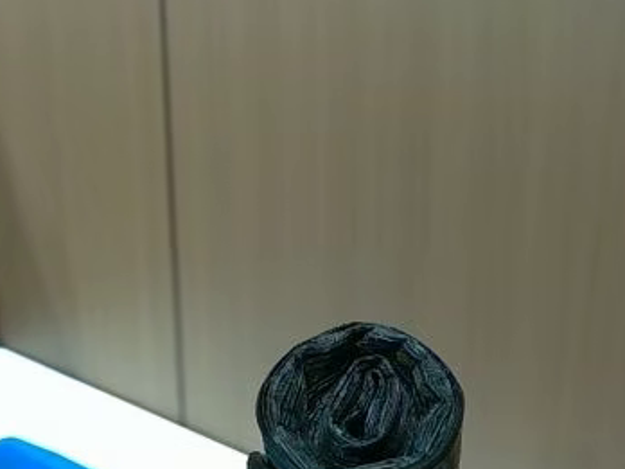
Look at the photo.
Query: Roughly how far is the spot at (543, 88) from the spot at (29, 202) in the actual scene? Round it.
Result: It comes to 61 centimetres.
Query: Roughly how far is the spot at (133, 117) from the spot at (591, 378) in the actual scene? Round it.
Result: It comes to 47 centimetres.
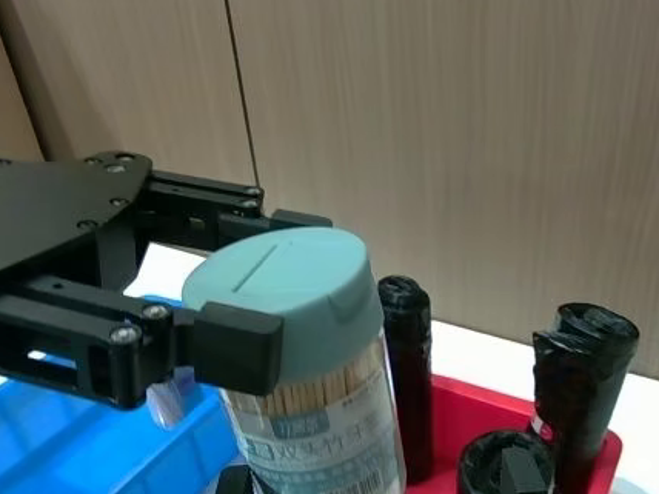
Query: Roughly how far is the spot at (96, 43) from the spot at (644, 322) in the actual scene? Round it.
Result: It comes to 69 centimetres.
Query: Roughly how far is the spot at (447, 413) from the spot at (627, 383) in the actual scene? Round it.
Result: It comes to 20 centimetres.
